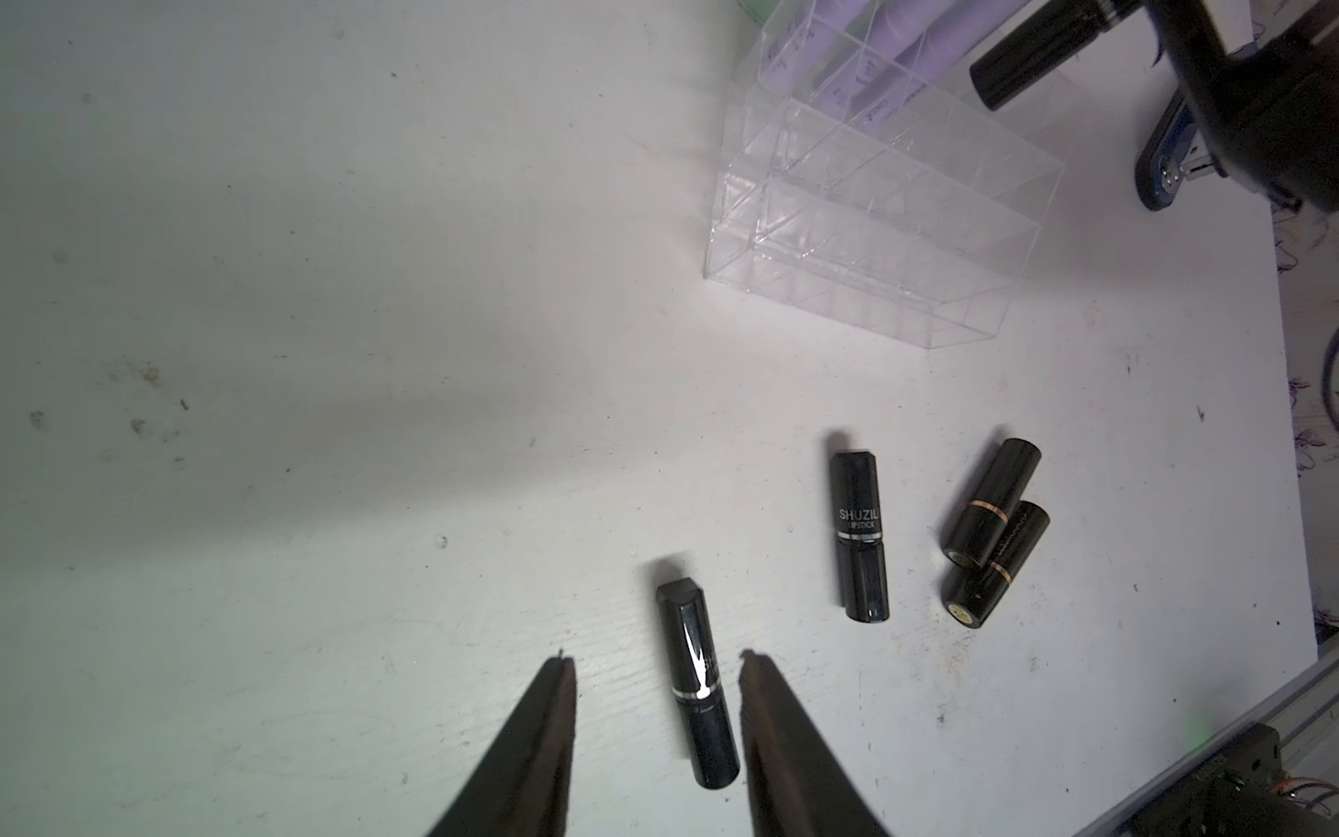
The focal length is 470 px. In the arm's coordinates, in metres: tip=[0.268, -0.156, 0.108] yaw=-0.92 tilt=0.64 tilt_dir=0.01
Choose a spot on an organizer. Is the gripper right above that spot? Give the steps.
Organizer: at (848, 251)
Spot straight below the gripper: (560, 559)
Gap right in the image ≈ 0.146 m
Gap up in the image ≈ 0.132 m
Image right, in the arm's axes = (cos(yaw), sin(yaw)) = (cos(-0.92), sin(-0.92)) = (0.606, -0.796)
Image up, in the arm's axes = (-sin(yaw), cos(yaw)) = (0.796, 0.606)
Move = gap right * image right + gap up * image up = 0.146 * (0.606, -0.796) + 0.132 * (0.796, 0.606) = (0.194, -0.036) m
Target = tip + move = (0.268, -0.156) + (0.194, -0.036) = (0.462, -0.192) m
Length of the move = sqrt(0.194^2 + (-0.036)^2) = 0.197 m
Lined up (within 0.02 m)? 0.197 >= 0.02, so no
